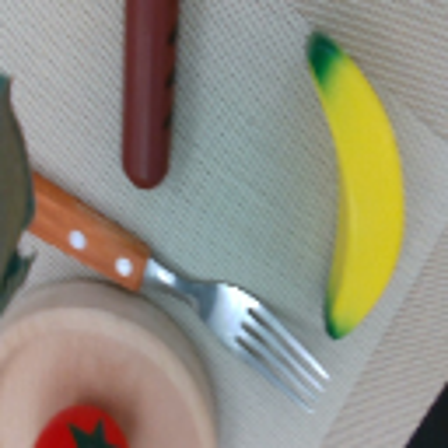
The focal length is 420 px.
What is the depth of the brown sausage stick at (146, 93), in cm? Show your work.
Actual size ≈ 1.7 cm
Opposite edges: (125, 92), (171, 95)
Size in the image = √((171 − 125)² + (95 − 92)²) = 46 px
Depth = focal length × actual size ÷ size in the image = 420 × 1.7 ÷ 46 = 15.5 cm
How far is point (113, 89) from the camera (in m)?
0.177
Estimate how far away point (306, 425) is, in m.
0.218
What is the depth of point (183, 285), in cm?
19.5
